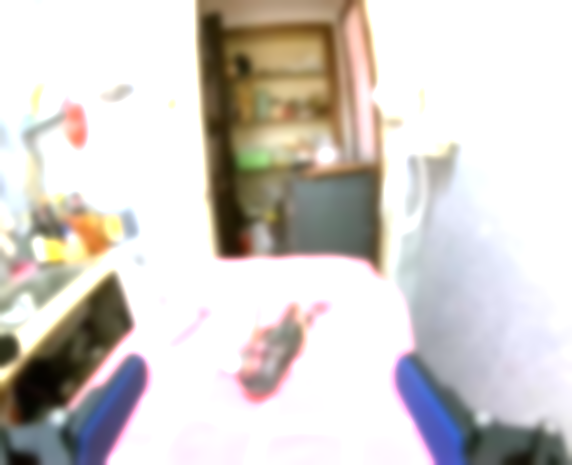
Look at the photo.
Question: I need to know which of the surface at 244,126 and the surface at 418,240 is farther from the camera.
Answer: The surface at 244,126 is farther.

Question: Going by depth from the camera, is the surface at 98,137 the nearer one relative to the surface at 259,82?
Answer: yes

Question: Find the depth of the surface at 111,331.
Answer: I'd say 98.7 centimeters.

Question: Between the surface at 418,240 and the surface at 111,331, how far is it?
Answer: Straight line: 130.0 centimeters.

